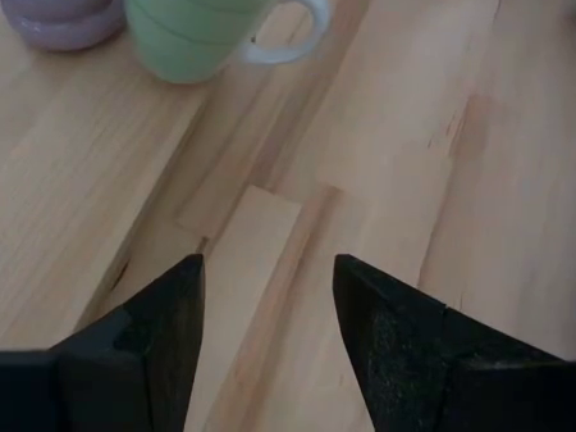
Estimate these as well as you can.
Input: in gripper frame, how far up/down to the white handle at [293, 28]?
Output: up: 7.8 cm
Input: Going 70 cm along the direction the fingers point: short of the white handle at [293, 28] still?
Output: no
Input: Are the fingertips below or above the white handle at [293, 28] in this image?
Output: below
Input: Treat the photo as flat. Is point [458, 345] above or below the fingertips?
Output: below
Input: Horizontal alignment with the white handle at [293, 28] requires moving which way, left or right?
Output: right
